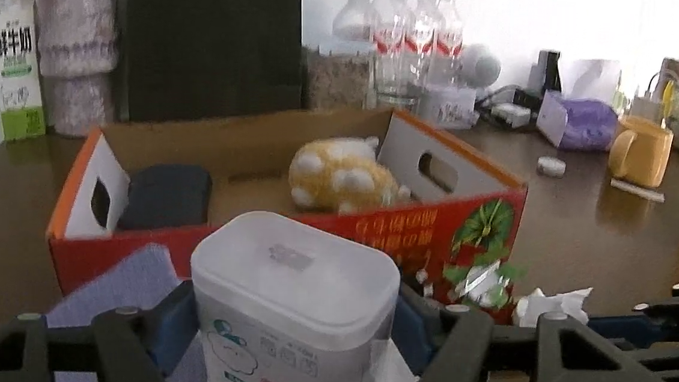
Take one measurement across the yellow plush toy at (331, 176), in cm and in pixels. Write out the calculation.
Physical size ≈ 8.9 cm
Edge pixels: (289, 182), (388, 170)
Size in pixels = √((388 − 289)² + (182 − 170)²) = 100 px
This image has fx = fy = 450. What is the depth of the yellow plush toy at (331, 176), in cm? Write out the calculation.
Depth = focal length × physical size ÷ size in pixels = 450 × 8.9 ÷ 100 = 40.0 cm
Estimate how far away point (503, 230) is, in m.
0.311
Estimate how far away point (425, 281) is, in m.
0.290
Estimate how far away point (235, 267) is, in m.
0.127
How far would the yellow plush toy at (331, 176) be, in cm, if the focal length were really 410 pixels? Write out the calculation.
Depth = focal length × physical size ÷ size in pixels = 410 × 8.9 ÷ 100 = 36.5 cm
